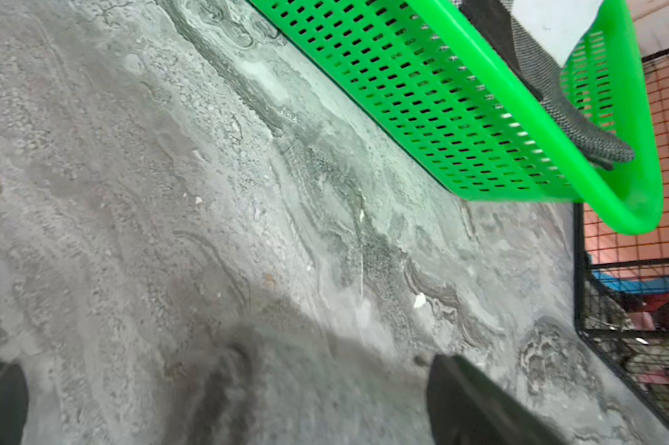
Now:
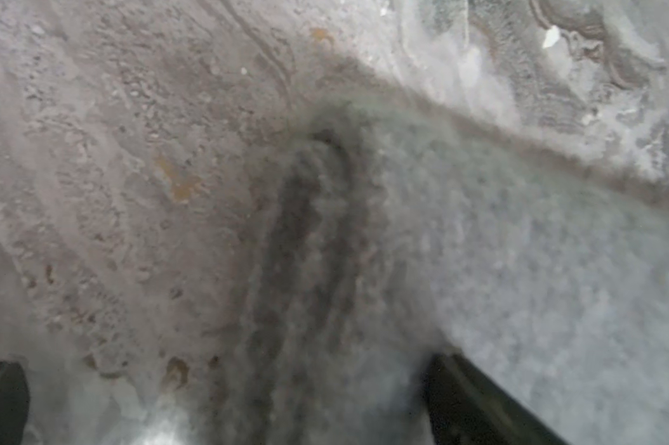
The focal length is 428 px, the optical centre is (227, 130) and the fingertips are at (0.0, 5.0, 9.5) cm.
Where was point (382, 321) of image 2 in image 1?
out of view
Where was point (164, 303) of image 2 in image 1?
out of view
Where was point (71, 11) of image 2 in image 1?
[128, 244]
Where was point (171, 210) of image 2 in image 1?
[160, 383]
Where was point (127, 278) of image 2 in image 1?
[124, 429]
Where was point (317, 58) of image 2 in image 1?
[264, 292]
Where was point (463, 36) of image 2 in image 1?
[359, 291]
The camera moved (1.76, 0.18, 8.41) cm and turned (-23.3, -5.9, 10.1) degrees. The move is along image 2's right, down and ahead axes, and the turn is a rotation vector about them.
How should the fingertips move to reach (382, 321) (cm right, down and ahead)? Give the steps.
Match in image 1: out of view, so can't triangulate
Depth ~ 9.4 cm
Right of the camera ~ 3.4 cm
Down from the camera ~ 4.0 cm
From the fingertips = (right, down, depth) - fingertips = (3.4, 4.0, 9.4) - (0.0, 5.0, 9.5) = (3.4, -1.0, -0.1) cm
Between the fingers? maybe
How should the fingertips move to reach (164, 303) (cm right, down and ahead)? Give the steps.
Match in image 1: out of view, so can't triangulate
Depth ~ 11.0 cm
Right of the camera ~ -1.6 cm
Down from the camera ~ 4.2 cm
From the fingertips = (right, down, depth) - fingertips = (-1.6, 4.2, 11.0) - (0.0, 5.0, 9.5) = (-1.6, -0.8, 1.5) cm
Between the fingers? no
